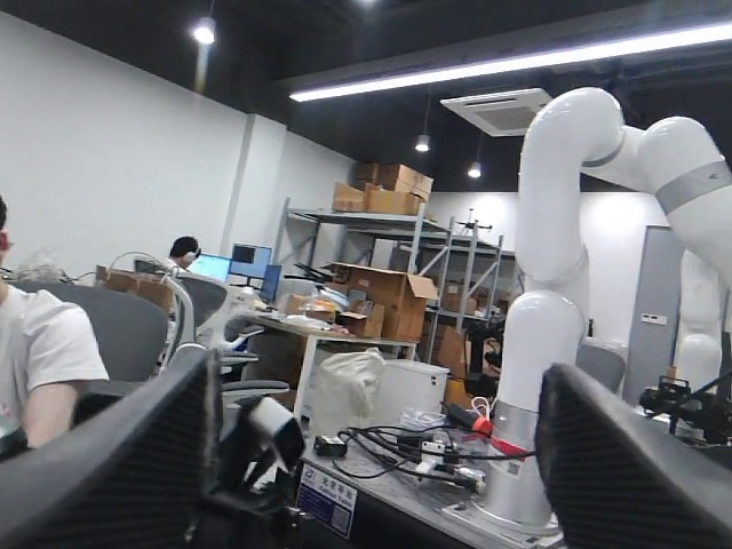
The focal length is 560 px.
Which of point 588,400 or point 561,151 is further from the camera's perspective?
point 561,151

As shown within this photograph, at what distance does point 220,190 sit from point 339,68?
150.2 cm

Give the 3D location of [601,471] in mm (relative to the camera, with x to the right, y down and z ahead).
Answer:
(39, 38, 95)

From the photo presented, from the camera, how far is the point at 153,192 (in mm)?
4424

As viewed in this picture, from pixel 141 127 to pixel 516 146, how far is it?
3434 mm

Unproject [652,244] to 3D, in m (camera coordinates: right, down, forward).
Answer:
(2.573, -0.037, 5.149)

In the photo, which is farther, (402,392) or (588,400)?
(402,392)

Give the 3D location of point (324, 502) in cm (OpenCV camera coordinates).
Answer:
(-7.3, 38.1, 83.7)

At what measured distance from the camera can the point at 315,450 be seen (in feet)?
2.97

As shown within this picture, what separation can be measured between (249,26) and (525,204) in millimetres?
4388

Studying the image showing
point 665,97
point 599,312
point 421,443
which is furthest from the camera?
point 599,312

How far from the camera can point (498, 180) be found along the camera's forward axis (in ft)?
18.54

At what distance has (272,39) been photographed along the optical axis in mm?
4815

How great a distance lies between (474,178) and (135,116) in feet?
10.77

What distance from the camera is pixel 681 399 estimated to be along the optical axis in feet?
4.26

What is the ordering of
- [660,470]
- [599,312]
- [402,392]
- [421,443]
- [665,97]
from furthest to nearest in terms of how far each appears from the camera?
[599,312], [665,97], [402,392], [421,443], [660,470]

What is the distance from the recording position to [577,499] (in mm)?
101

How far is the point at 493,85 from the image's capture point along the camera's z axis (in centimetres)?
441.7

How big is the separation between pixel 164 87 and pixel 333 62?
4.491 ft

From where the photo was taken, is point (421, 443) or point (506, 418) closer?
point (506, 418)

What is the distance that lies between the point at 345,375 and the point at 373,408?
11.60 inches

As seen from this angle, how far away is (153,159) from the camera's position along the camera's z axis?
4417mm

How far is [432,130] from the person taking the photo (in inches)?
229.44
